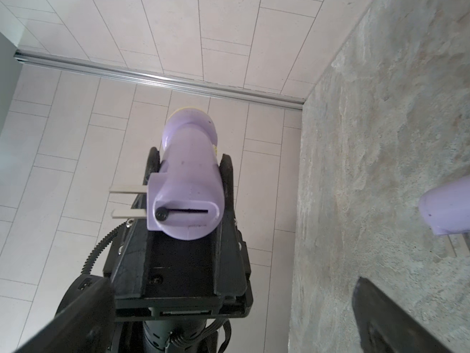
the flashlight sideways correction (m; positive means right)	-0.024
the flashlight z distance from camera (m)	0.139
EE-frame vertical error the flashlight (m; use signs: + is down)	-0.020
